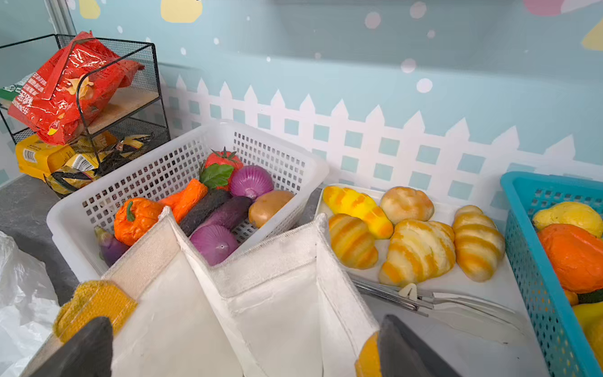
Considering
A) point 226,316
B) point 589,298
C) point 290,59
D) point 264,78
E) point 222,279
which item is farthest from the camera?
point 264,78

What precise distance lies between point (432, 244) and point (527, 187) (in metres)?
0.156

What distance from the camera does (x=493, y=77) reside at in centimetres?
46.3

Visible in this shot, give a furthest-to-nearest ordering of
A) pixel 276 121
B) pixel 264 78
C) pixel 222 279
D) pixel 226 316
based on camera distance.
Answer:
1. pixel 276 121
2. pixel 264 78
3. pixel 226 316
4. pixel 222 279

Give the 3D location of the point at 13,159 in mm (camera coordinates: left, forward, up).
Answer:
(692, 612, 63)

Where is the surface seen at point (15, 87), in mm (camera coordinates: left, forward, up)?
(545, 478, 180)

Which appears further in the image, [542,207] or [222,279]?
[542,207]

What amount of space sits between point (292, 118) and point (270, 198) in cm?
18.5

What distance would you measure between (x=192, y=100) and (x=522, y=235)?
0.605m

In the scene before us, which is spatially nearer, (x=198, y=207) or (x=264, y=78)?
(x=198, y=207)

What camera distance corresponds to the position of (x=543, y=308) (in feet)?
1.275

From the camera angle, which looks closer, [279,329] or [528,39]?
[279,329]

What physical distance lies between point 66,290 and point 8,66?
52.8 cm

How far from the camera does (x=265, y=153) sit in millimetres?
535

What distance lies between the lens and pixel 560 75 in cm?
44.2

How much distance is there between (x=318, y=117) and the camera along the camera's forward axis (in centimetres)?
57.8

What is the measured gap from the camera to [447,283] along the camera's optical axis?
0.464 m

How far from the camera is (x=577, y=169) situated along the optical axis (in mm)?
498

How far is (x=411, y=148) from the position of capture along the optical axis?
1.819 feet

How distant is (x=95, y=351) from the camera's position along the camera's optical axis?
7.9 centimetres

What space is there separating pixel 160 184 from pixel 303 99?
301mm

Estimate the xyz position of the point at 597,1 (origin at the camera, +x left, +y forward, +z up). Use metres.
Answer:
(-0.323, 0.393, 0.198)

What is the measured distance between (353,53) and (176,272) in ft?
1.376
